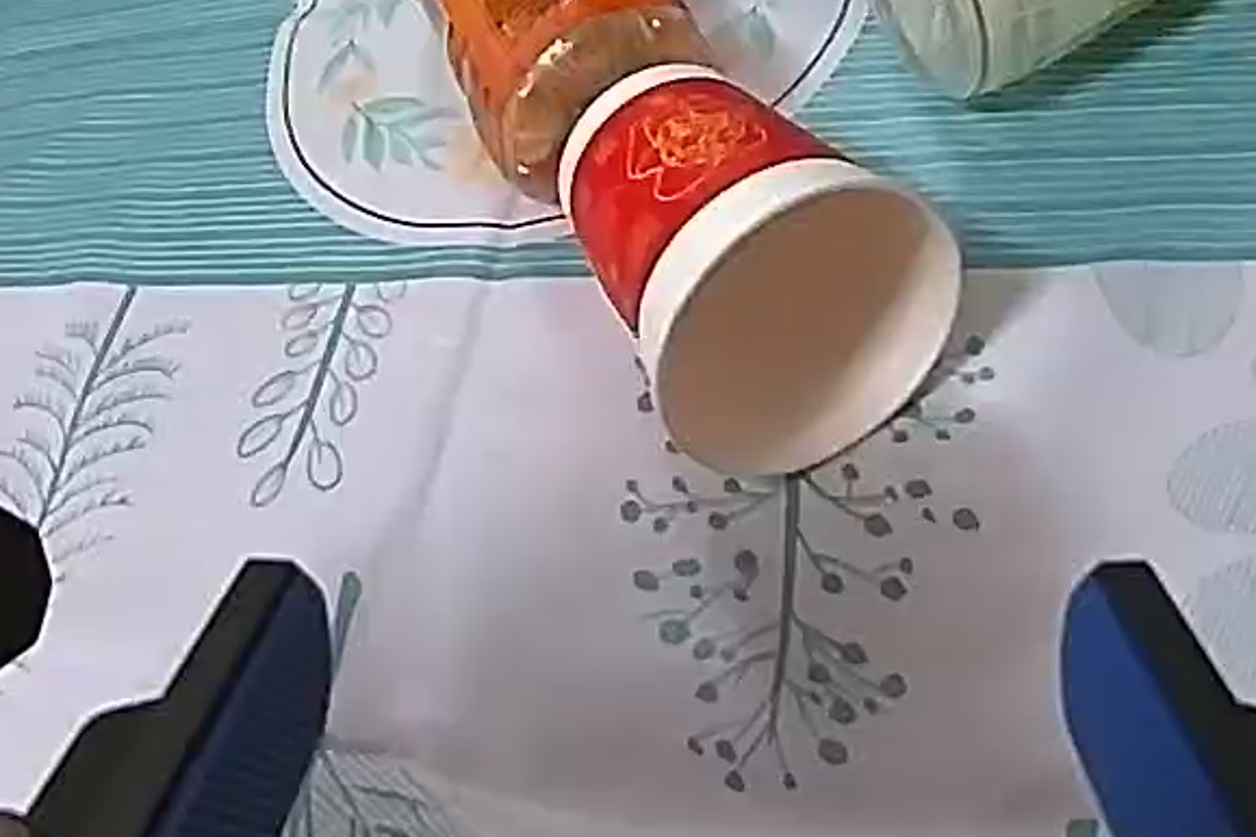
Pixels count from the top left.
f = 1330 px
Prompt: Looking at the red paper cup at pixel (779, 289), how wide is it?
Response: 6.1 cm

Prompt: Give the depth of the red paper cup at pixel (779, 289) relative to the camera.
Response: 26.4 cm

